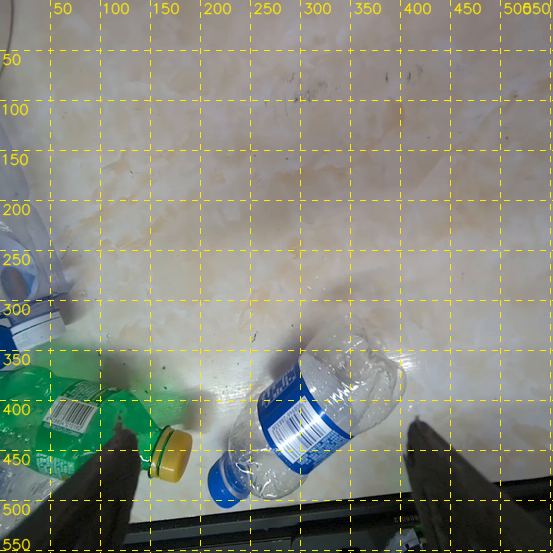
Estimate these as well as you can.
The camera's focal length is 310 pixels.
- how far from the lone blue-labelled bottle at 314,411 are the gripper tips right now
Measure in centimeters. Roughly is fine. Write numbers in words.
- ten centimetres
